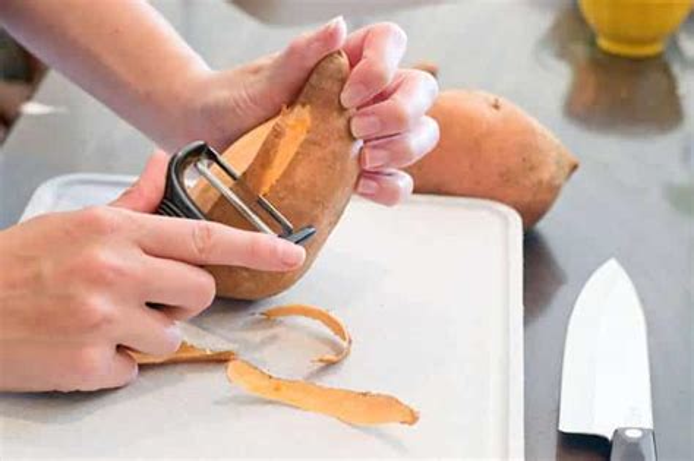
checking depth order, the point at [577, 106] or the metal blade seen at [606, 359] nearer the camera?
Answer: the metal blade seen at [606, 359]
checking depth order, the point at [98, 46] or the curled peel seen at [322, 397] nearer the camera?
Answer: the curled peel seen at [322, 397]
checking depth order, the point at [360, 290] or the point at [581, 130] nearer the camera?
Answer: the point at [360, 290]
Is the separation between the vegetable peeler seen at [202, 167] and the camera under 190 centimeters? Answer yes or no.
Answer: yes
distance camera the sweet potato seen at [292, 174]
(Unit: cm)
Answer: approximately 102.3 centimeters
